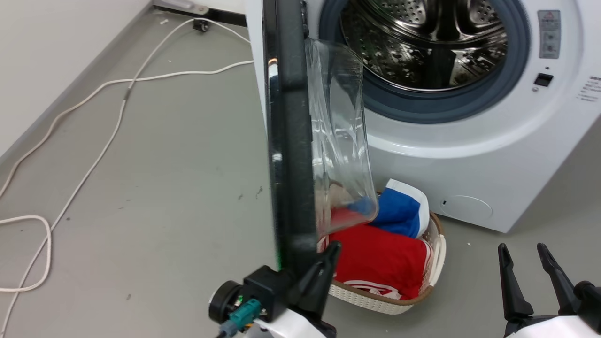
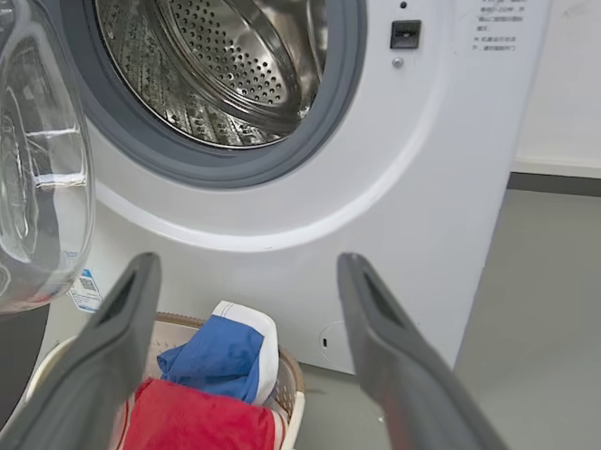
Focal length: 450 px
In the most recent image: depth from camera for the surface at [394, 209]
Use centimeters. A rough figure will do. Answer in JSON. {"answer_cm": 46}
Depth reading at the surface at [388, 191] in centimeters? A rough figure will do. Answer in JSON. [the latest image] {"answer_cm": 45}
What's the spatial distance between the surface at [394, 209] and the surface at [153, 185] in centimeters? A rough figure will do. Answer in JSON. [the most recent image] {"answer_cm": 29}
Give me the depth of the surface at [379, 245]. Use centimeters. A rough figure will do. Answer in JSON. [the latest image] {"answer_cm": 49}
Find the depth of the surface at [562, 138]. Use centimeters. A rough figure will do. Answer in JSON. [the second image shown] {"answer_cm": 97}
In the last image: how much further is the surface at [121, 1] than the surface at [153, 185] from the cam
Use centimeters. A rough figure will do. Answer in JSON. {"answer_cm": 15}
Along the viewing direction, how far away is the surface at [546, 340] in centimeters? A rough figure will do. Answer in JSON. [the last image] {"answer_cm": 73}
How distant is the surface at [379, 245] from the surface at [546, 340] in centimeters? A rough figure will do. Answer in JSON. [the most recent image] {"answer_cm": 41}
